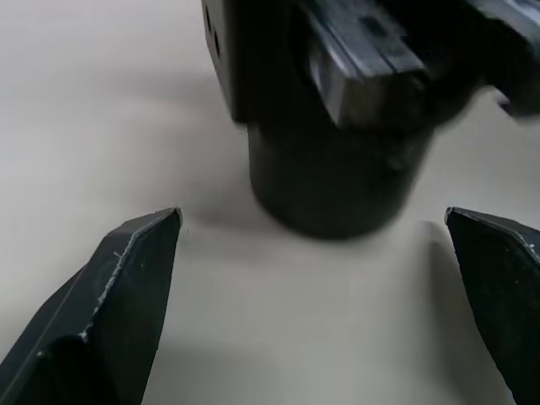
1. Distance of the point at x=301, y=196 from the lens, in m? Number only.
0.095
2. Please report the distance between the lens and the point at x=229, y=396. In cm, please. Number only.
8.0
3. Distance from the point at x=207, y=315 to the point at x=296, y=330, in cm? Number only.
2.0
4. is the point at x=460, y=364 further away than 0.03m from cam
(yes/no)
yes
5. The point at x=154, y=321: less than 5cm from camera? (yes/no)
no
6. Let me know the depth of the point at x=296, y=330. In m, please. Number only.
0.089
